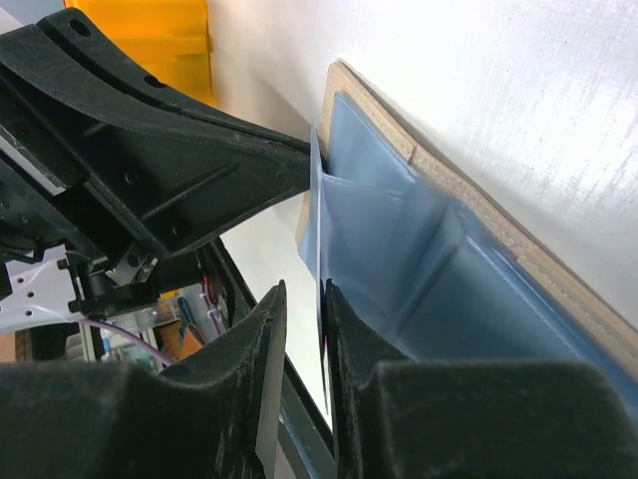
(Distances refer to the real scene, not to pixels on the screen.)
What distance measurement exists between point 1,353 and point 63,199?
1.84 m

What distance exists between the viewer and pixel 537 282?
0.10 meters

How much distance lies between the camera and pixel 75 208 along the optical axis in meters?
0.16

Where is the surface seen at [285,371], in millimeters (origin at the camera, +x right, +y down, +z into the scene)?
(-31, 111, 333)

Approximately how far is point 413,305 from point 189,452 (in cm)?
10.6

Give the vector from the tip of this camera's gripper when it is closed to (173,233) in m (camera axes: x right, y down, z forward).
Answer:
(-0.060, -0.024, 0.026)

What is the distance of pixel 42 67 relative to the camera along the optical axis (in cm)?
13.5

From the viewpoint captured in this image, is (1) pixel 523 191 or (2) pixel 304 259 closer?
(1) pixel 523 191

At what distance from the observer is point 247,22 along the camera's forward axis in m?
0.21

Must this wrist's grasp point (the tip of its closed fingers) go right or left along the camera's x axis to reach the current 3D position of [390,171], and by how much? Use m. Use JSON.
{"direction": "right", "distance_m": 0.029}

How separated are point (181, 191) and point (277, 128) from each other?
7.1cm

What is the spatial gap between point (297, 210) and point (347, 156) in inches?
2.78

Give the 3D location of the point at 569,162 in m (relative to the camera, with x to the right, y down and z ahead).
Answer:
(0.054, -0.017, 0.084)

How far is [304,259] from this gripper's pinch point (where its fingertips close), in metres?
0.07

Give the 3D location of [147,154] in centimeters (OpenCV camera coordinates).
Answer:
(-7.1, -3.5, 15.8)

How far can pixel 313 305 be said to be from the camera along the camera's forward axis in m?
0.24

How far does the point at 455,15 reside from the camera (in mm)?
99

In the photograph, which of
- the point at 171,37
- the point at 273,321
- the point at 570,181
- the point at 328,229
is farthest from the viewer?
the point at 171,37

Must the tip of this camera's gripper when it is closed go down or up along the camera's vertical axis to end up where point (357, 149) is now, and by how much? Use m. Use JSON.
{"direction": "up", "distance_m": 0.054}

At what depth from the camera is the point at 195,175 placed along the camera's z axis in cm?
16.3

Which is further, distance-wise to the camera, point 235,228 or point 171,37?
point 235,228

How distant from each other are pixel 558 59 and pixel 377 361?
0.240ft

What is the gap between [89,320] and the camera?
1.399 ft

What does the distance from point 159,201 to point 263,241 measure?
122mm

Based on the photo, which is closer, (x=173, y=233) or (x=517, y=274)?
(x=517, y=274)

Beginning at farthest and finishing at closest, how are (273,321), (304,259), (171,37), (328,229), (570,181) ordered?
(171,37) → (304,259) → (328,229) → (273,321) → (570,181)

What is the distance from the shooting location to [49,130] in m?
0.14
